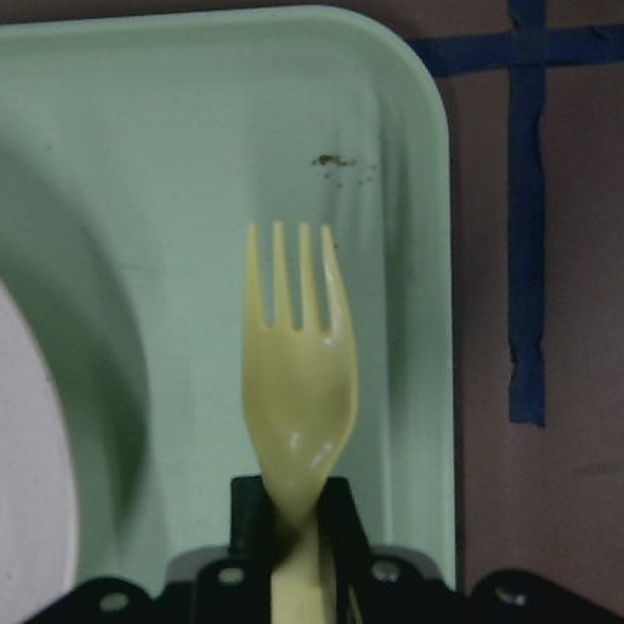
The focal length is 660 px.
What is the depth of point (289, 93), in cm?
17.5
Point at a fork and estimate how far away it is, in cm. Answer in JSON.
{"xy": [299, 367], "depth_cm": 15.1}
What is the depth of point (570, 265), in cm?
18.3
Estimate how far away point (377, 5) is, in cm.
17.3
